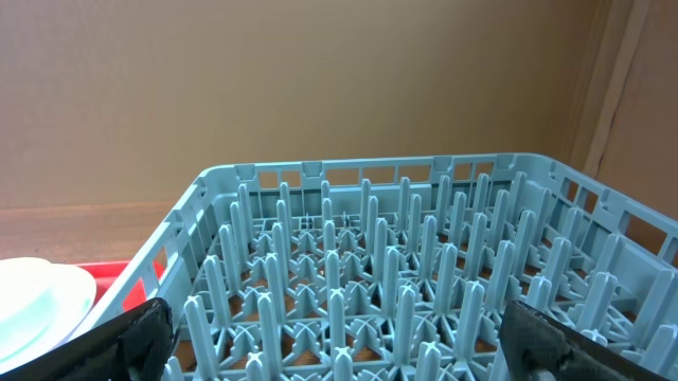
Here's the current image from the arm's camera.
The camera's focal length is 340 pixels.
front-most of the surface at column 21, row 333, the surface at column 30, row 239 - the surface at column 21, row 333
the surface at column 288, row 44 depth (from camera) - 20.7 in
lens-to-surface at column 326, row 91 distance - 22.1 in
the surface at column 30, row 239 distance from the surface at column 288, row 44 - 18.9 in
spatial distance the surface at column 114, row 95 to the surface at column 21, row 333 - 14.7 in
